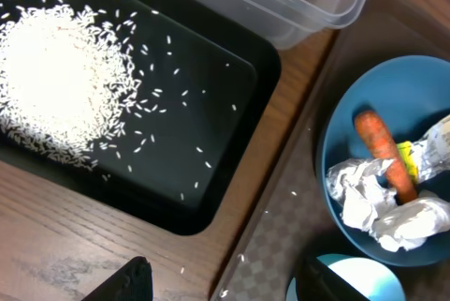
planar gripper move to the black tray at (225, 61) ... right: 5 mm; up: 31 mm
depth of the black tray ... 299 mm
